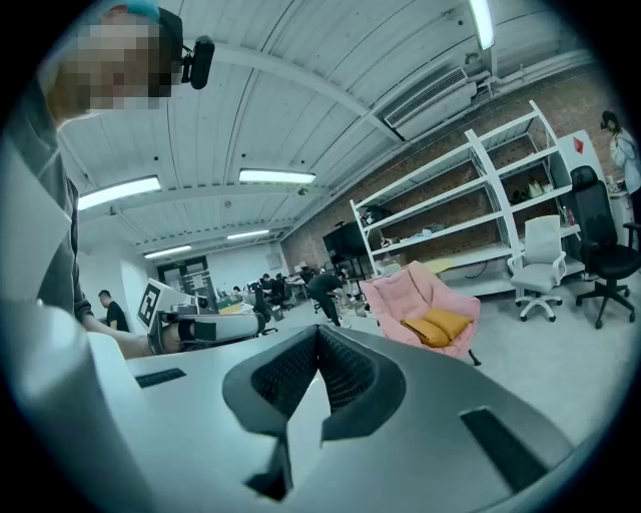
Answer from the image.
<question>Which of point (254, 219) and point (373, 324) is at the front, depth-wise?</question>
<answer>point (373, 324)</answer>
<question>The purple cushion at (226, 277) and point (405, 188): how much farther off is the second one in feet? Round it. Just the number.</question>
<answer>not visible</answer>
